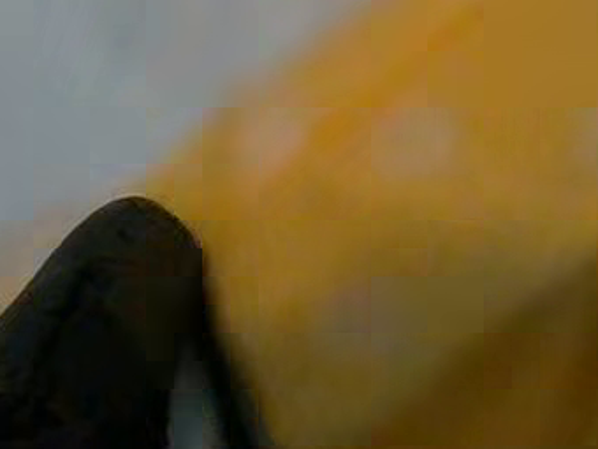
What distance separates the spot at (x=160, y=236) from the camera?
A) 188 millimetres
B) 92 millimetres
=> B
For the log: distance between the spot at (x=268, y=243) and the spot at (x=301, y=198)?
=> 8 millimetres.
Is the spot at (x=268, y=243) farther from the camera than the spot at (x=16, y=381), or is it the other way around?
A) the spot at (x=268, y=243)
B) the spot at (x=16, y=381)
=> A
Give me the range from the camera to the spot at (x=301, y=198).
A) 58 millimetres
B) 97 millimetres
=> B
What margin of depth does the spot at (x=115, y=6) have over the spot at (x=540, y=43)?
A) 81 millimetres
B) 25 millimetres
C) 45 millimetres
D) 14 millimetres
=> B
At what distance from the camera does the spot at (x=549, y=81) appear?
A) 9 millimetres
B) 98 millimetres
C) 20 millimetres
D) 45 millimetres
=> B
